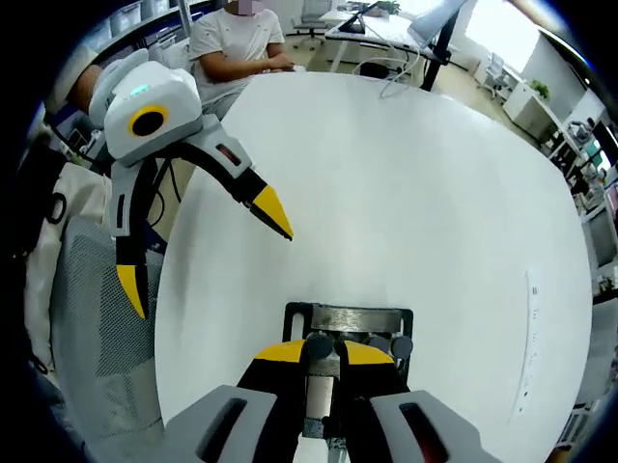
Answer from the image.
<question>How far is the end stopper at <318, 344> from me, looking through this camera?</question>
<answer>0.120 m</answer>
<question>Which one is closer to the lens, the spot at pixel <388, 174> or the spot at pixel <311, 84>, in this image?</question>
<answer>the spot at pixel <388, 174></answer>
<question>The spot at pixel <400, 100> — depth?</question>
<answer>0.340 m</answer>
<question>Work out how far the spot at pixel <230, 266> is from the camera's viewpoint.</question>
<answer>0.225 m</answer>
